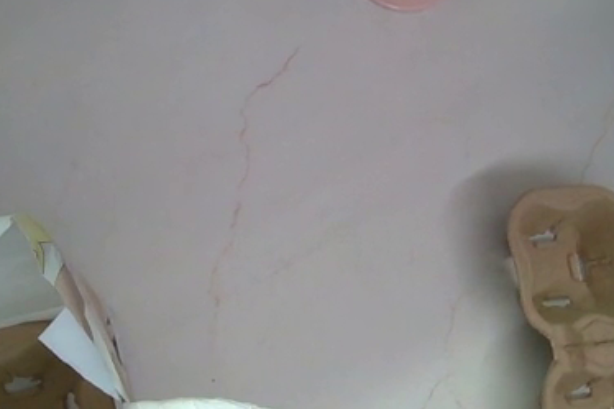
If this photo were flipped top to bottom, which half would the brown cardboard insert near (x=17, y=360) appear in, left or right?
=> left
Would shifting the gripper to the left, as the camera sees it, shrink its sideways misalignment with the cardboard cup carrier near (x=583, y=329)?
=> no
Suppose a robot drags the cardboard cup carrier near (x=583, y=329) a little to the left. Relative to the image, is that toward the centre or away from the centre?
=> toward the centre
